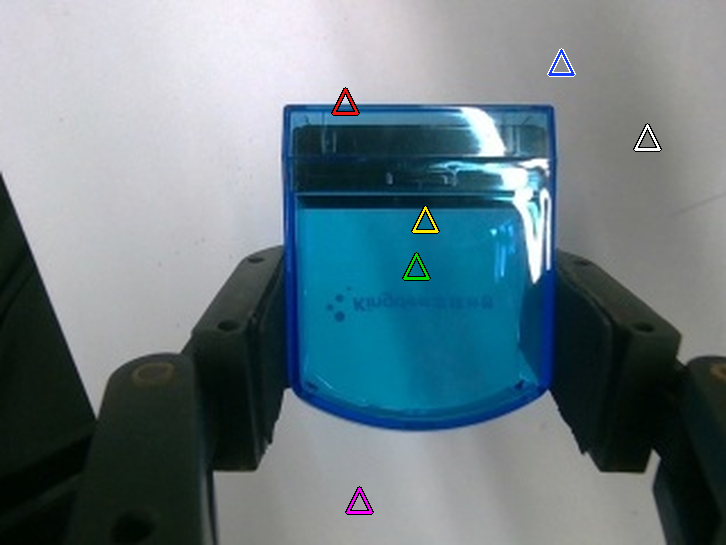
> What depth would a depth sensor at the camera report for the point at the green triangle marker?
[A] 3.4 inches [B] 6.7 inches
A
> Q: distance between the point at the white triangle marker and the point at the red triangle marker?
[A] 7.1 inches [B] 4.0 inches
B
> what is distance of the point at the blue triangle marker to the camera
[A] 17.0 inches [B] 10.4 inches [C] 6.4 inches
C
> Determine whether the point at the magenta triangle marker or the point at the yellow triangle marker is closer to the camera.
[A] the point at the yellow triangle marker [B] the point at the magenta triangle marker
A
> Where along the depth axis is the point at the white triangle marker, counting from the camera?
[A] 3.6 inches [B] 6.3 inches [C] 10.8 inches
B
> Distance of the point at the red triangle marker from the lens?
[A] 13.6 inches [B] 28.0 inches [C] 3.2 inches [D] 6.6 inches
D
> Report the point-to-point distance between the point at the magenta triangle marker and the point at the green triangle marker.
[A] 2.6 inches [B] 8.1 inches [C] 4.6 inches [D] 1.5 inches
C
